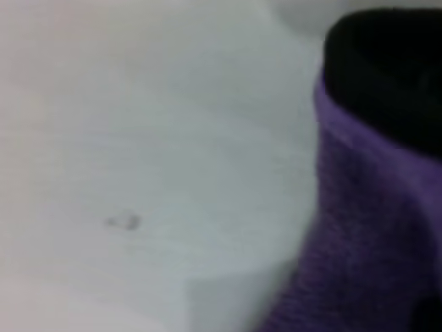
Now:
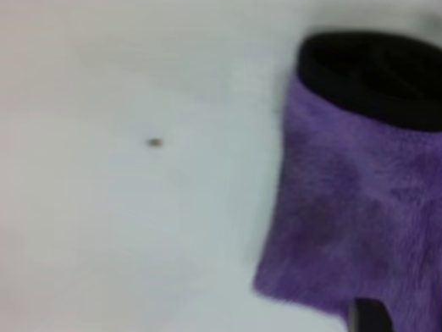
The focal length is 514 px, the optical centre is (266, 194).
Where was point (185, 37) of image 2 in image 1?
out of view
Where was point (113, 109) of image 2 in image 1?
out of view
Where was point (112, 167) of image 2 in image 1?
out of view
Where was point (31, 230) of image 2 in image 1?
out of view
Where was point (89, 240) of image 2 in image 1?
out of view
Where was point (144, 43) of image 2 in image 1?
out of view
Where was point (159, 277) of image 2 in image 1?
out of view
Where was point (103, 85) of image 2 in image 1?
out of view
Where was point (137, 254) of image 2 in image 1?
out of view
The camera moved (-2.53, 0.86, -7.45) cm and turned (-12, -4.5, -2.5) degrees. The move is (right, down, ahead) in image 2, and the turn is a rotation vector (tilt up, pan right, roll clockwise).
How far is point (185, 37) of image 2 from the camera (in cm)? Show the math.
Match in image 1: out of view, so can't triangulate
Estimated depth ≈ 19.0 cm
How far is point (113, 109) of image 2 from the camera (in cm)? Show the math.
Match in image 1: out of view, so can't triangulate
Estimated depth ≈ 21.2 cm
